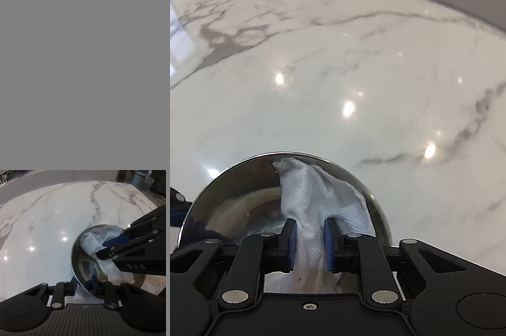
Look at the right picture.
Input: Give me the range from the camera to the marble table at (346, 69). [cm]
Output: about 28.6cm
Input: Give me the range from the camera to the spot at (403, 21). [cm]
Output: about 33.3cm
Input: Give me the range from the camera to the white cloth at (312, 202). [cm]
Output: about 13.8cm
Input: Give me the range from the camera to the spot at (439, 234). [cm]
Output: about 20.1cm
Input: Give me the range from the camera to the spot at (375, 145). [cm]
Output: about 24.0cm
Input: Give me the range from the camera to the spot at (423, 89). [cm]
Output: about 27.0cm
